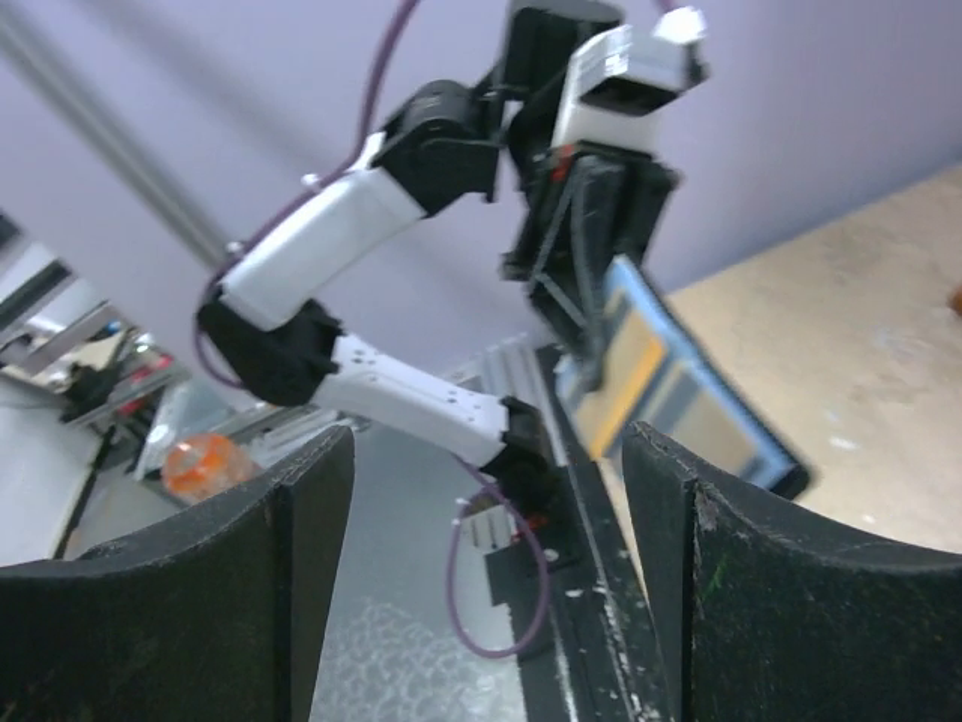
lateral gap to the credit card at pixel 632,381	7.2 cm to the right
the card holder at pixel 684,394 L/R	Right
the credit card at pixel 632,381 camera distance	29.8 cm
